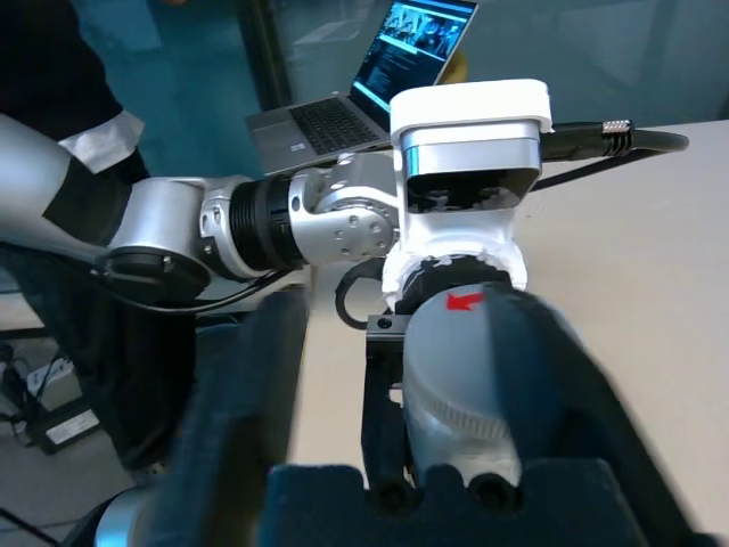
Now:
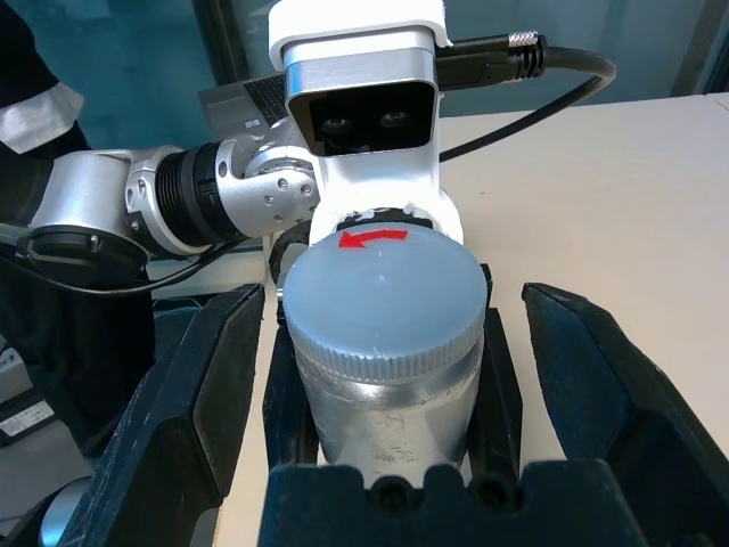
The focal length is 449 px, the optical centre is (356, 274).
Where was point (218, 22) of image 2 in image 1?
[264, 51]
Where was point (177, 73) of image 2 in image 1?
[223, 99]
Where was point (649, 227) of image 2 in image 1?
[706, 254]
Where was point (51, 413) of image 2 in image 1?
[96, 422]
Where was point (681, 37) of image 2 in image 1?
[728, 59]
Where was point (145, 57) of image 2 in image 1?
[194, 84]
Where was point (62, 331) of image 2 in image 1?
[113, 343]
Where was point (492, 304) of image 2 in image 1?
hidden
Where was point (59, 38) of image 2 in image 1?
[118, 68]
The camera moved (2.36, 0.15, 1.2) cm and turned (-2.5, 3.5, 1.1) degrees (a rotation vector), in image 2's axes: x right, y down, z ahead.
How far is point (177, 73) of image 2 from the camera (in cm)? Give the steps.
Same point in image 1: (223, 99)
Lens distortion: small
With the camera's turn undone = (223, 99) rotated by (2.5, -3.5, -1.1) degrees = (186, 75)
Disparity in x = 186 - 177 = 9 px, too small to triangulate
Estimated depth: about 123.4 cm
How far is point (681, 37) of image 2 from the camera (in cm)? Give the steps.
Same point in image 1: (728, 59)
Lens distortion: small
With the camera's turn undone = (728, 59) rotated by (2.5, -3.5, -1.1) degrees = (687, 38)
Disparity in x = 687 - 681 = 6 px, too small to triangulate
Estimated depth: about 119.3 cm
